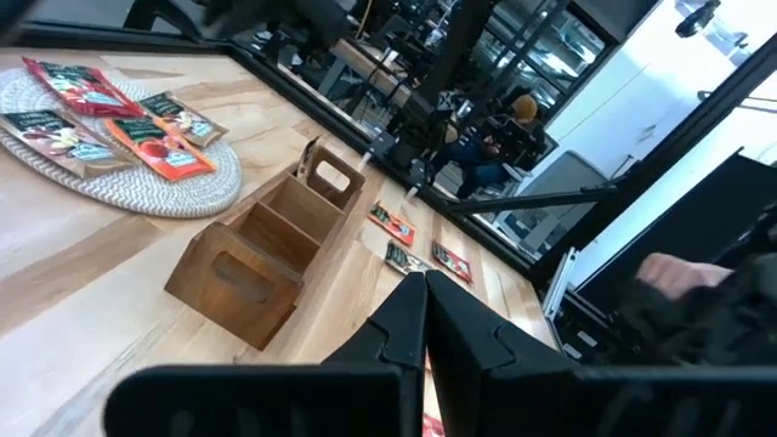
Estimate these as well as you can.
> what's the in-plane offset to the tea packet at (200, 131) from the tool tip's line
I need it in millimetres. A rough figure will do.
left by 211, then up by 5
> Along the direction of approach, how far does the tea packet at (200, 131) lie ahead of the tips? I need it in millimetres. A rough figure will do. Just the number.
320
